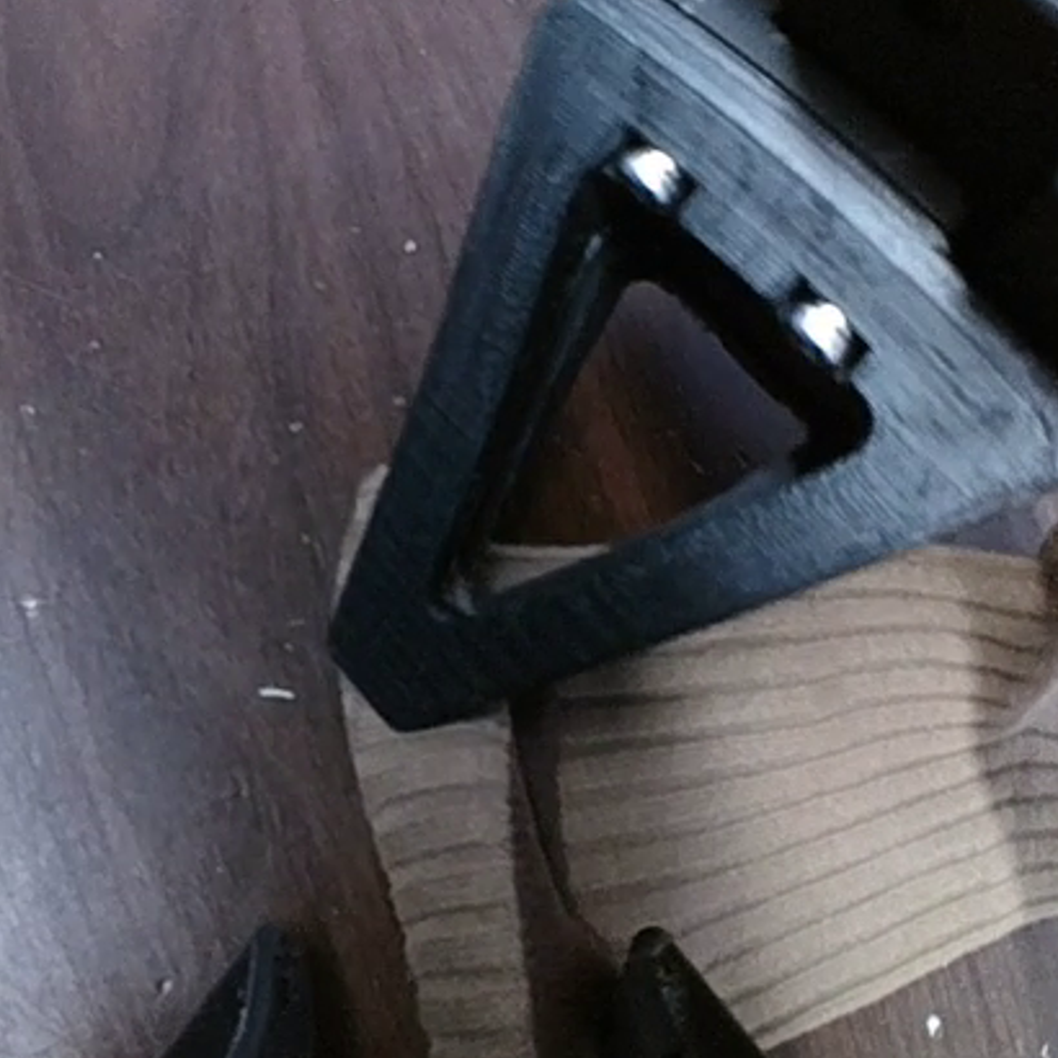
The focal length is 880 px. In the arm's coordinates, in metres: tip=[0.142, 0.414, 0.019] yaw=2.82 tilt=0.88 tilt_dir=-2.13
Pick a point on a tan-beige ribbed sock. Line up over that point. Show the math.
Tan-beige ribbed sock: pixel (842, 785)
Going straight down, the gripper lands at: (445, 966)
Error right in the picture ≈ 0.065 m
Error up in the picture ≈ 0.021 m
Picture right, in the arm's axes = (cos(yaw), sin(yaw)) = (cos(2.82), sin(2.82)) = (-0.949, 0.316)
Picture up, in the arm's axes = (-sin(yaw), cos(yaw)) = (-0.316, -0.949)
Move = error right * picture right + error up * picture up = 0.065 * (-0.949, 0.316) + 0.021 * (-0.316, -0.949) = (-0.068, 0.001) m
New position = tip + move = (0.142, 0.414) + (-0.068, 0.001) = (0.074, 0.415) m
Length of the move = sqrt((-0.068)^2 + 0.001^2) = 0.068 m
Lined up already (within 0.02 m)? 0.068 >= 0.02, so no
